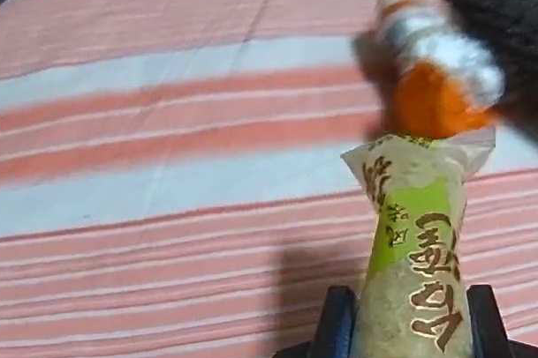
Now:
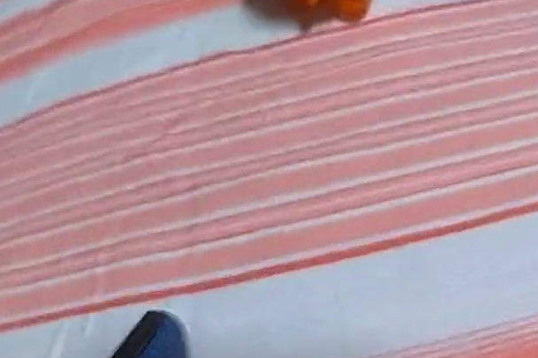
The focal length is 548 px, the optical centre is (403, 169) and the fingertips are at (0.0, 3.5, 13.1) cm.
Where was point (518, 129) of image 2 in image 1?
out of view
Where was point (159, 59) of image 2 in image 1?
[301, 186]
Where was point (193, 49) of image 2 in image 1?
[334, 180]
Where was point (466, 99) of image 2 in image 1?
out of view
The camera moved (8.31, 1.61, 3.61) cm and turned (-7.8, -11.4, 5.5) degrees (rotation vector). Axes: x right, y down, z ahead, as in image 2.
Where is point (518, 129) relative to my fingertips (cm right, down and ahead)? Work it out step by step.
In image 1: out of view, so can't triangulate
Depth ≈ 14.1 cm
Right of the camera = (x - centre x) · depth / focal length = (518 - 403) · 14.1 / 548 = 3.0 cm
Down from the camera = (y - centre y) · depth / focal length = (129 - 169) · 14.1 / 548 = -1.0 cm
From the fingertips = (right, down, depth) - fingertips = (3.0, -1.0, 14.1) - (0.0, 3.5, 13.1) = (3.0, -4.5, 1.0) cm
Between the fingers? no
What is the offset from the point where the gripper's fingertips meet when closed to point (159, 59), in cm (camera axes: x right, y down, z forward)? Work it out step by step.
In image 1: (301, 186)
Lens distortion: too large to triangulate
Depth ≈ 16.8 cm
Right of the camera ≈ -8.2 cm
Down from the camera ≈ -3.7 cm
From the fingertips = (right, down, depth) - fingertips = (-8.2, -3.7, 16.8) - (0.0, 3.5, 13.1) = (-8.2, -7.2, 3.7) cm
Between the fingers? no
